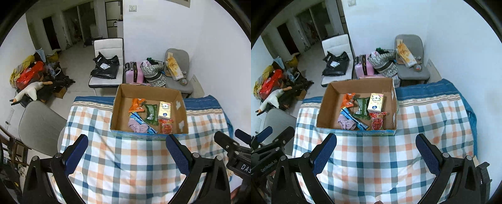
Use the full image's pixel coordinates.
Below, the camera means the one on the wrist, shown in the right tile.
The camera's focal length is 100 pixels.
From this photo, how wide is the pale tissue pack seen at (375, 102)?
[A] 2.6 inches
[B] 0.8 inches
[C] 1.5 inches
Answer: A
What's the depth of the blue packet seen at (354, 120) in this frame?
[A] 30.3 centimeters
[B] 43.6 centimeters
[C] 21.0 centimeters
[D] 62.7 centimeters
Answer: B
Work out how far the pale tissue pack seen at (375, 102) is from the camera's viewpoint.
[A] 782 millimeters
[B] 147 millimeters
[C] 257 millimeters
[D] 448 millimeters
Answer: D
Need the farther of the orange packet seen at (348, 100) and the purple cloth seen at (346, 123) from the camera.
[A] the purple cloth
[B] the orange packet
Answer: B
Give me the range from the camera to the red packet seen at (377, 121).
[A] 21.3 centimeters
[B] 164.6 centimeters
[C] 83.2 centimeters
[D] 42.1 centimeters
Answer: D
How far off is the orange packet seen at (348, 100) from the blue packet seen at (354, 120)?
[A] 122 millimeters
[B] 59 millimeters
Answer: A
